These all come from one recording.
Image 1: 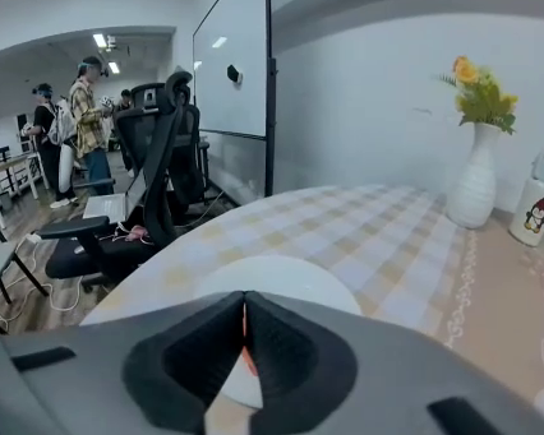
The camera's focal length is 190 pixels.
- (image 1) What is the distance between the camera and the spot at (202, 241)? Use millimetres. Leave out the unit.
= 265
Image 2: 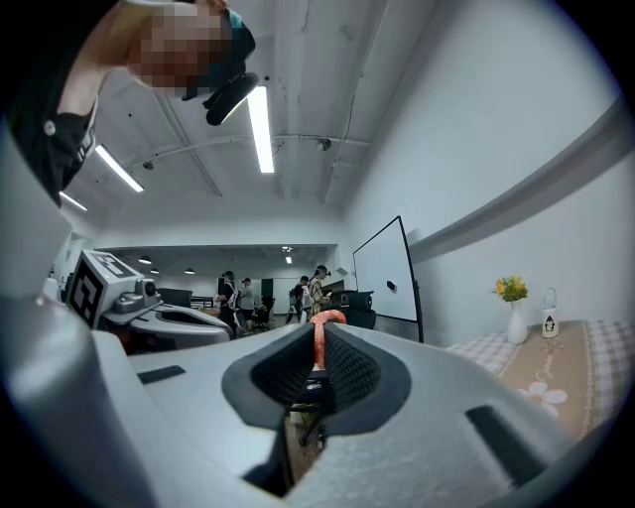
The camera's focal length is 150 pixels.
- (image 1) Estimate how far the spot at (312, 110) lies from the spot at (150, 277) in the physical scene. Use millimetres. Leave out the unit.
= 996
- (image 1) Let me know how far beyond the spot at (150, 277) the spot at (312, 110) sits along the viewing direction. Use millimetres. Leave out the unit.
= 700
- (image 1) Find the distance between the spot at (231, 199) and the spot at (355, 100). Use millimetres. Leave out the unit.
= 1570
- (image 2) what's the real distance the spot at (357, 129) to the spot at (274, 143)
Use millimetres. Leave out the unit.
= 1185
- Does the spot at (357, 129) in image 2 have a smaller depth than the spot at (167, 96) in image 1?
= no
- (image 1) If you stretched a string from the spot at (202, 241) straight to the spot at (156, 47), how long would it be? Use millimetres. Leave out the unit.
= 4878
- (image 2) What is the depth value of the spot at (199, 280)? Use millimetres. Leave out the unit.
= 4747
